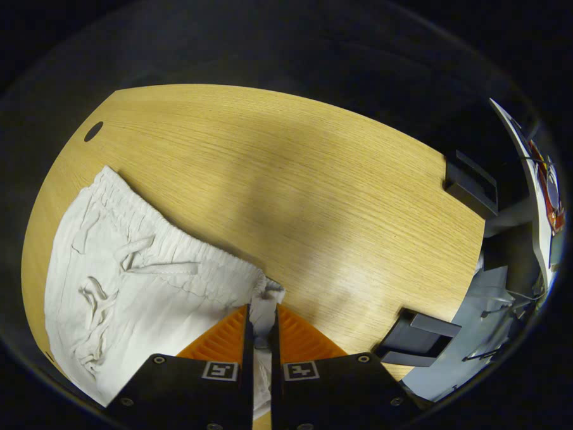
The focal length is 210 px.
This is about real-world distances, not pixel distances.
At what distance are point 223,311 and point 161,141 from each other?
216 mm

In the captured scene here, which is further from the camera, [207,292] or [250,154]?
[250,154]

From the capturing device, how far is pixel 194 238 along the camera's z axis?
15.3 centimetres

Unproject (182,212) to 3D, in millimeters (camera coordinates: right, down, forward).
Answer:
(-90, -3, 160)

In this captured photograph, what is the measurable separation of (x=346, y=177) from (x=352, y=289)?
0.328 feet

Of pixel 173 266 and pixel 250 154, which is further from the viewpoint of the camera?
pixel 250 154

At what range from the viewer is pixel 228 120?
0.194 metres

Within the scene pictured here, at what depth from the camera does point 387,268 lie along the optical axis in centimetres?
13.7

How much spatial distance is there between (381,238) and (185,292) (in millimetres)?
160

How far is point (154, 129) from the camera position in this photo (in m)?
0.200

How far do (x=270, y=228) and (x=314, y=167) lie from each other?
69mm

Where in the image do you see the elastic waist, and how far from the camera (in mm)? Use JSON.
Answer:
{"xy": [170, 242], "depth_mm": 144}

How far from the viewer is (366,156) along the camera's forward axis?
0.168 meters

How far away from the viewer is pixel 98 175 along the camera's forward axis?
159mm

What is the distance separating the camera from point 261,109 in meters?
0.197

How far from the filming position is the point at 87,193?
0.156m

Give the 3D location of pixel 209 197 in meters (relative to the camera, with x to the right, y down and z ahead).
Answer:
(-0.065, -0.017, 0.164)

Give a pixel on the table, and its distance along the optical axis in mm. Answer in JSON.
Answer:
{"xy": [309, 179], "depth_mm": 163}
